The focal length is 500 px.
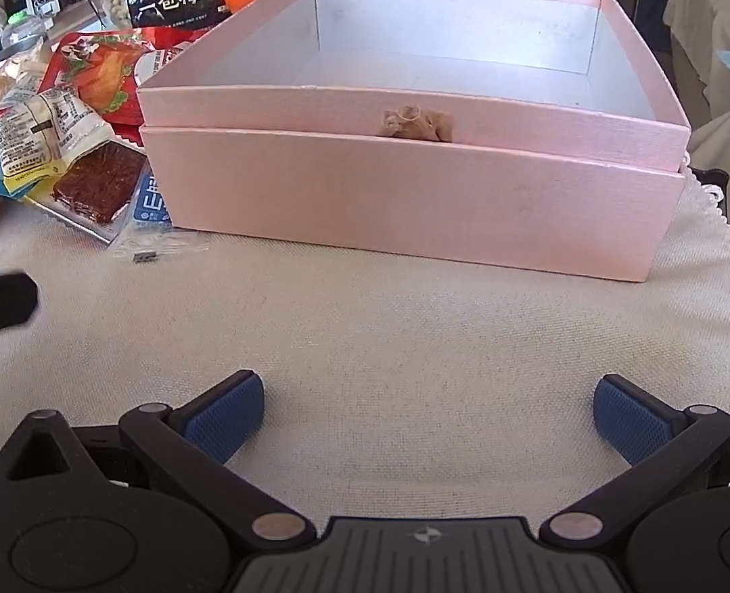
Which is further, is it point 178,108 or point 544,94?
point 544,94

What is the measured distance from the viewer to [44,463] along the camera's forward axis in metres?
0.07

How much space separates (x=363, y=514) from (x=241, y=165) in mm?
122

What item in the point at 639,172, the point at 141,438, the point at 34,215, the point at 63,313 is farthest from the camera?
the point at 34,215

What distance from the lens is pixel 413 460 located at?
5.34 inches

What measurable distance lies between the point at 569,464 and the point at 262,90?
147mm

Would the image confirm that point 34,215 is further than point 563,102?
No

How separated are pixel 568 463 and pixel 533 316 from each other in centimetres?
5.4

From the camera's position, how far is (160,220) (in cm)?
21.2

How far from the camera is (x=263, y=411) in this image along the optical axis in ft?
0.49

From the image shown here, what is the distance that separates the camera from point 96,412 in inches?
5.99

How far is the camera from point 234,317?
0.18 metres

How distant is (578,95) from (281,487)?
26.7cm

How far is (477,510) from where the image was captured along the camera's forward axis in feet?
0.41

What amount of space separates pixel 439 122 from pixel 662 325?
10.2cm

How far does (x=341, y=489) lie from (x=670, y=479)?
9.1cm

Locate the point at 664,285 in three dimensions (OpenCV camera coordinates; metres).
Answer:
(0.110, -0.003, 0.162)

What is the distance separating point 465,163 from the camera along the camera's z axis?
14.9 centimetres

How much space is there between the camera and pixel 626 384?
111mm

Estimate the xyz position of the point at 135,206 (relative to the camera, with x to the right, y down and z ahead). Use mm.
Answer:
(-106, -39, 212)

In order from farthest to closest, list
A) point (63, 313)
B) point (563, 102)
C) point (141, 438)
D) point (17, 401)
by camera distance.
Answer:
point (563, 102) > point (63, 313) > point (17, 401) > point (141, 438)

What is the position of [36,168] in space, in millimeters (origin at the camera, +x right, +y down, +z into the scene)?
(-168, -60, 209)

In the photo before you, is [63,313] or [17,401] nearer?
[17,401]
